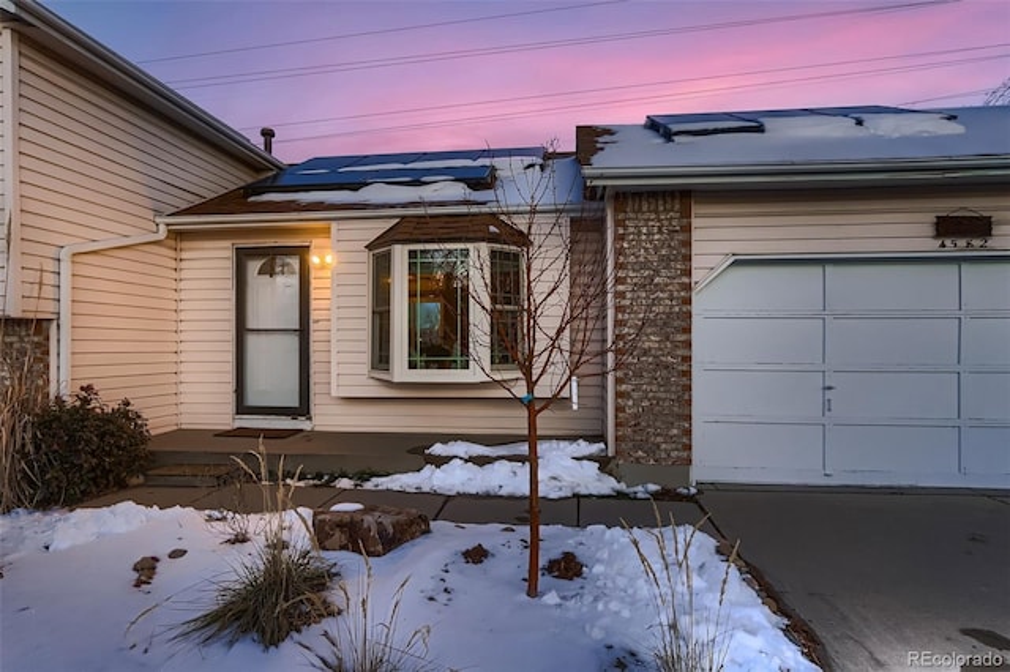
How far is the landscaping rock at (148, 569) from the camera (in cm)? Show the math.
Endpoints: (146, 555), (146, 585)
True size ≈ 18.7 cm
Size in pixels = 585 − 555 = 30 px
Focal length ≈ 520 px
Distance = focal length × true size / size in pixels = 520 × 18.7 / 30 = 324.1 cm
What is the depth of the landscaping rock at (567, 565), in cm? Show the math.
Endpoints: (545, 565), (584, 565)
True size ≈ 23.8 cm
Size in pixels = 584 − 545 = 39 px
Distance = focal length × true size / size in pixels = 520 × 23.8 / 39 = 317.3 cm
